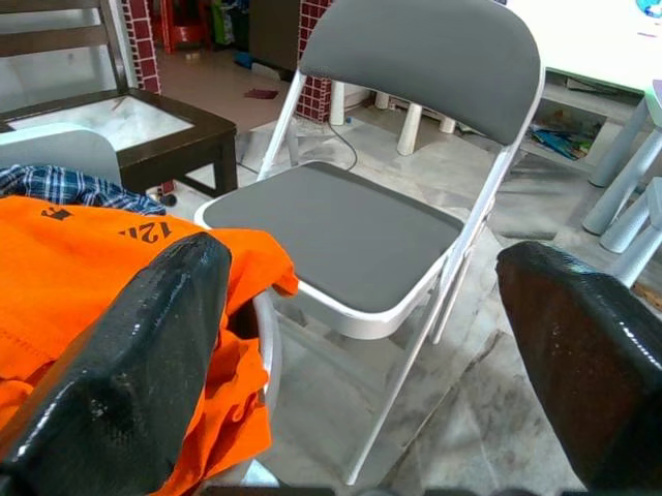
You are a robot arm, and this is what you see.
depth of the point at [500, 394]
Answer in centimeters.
approximately 95.6 centimeters
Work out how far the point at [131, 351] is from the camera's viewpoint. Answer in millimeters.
approximately 60 millimeters
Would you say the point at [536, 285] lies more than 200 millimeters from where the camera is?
no
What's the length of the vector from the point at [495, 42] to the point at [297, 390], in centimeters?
approximately 75.0 centimeters
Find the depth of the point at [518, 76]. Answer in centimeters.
approximately 62.8 centimeters
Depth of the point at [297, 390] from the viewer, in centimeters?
approximately 90.3 centimeters
